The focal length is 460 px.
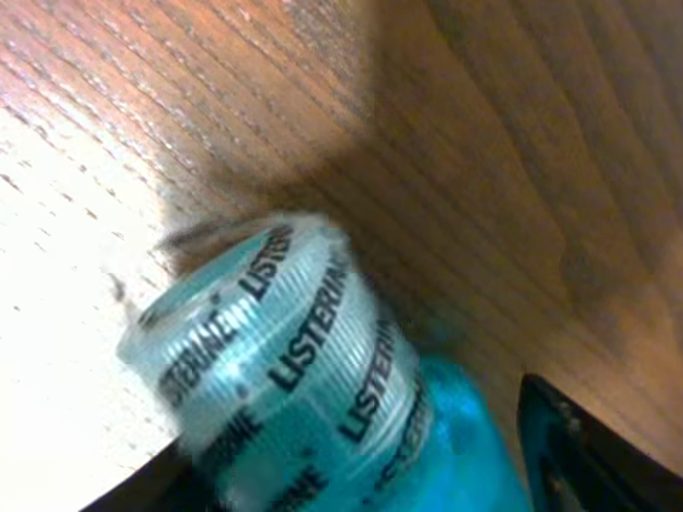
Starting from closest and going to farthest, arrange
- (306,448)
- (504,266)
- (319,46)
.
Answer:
(306,448), (319,46), (504,266)

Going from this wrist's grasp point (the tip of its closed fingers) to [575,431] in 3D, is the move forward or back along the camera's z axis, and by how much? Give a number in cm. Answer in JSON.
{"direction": "back", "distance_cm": 2.4}

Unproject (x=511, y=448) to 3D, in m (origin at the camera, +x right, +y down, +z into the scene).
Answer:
(0.045, 0.051, 0.118)

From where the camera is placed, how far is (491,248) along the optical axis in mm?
101

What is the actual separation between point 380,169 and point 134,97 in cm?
4.5

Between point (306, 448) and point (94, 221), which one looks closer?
point (306, 448)

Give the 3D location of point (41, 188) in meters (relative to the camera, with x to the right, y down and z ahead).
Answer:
(-0.050, -0.011, 0.080)

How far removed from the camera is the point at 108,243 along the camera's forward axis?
84mm

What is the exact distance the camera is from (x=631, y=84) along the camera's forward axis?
0.098 metres

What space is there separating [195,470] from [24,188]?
0.054 metres

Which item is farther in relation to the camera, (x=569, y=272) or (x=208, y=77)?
(x=569, y=272)

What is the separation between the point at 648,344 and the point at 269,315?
11.1 cm

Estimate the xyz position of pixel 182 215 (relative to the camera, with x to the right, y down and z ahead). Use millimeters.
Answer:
(-29, -7, 86)

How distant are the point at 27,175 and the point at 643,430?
162mm

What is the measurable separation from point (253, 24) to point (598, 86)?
7.3cm

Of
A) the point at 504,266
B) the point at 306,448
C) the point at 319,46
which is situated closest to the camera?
the point at 306,448

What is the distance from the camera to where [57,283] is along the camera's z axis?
3.32 inches

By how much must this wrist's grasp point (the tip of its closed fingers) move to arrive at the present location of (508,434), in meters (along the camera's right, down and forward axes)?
(0.038, 0.012, 0.022)

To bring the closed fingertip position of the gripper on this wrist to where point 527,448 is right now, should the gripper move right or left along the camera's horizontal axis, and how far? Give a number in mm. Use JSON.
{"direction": "right", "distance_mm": 30}

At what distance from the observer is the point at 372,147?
0.090 meters

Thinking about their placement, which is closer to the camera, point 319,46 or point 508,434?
point 319,46

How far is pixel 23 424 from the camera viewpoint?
9.0cm

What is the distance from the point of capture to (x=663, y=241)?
0.111m

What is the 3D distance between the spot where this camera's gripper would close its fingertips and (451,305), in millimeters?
31

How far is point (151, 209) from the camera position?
3.32 inches

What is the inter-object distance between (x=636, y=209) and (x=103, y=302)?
11.8cm

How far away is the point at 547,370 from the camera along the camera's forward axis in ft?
0.375
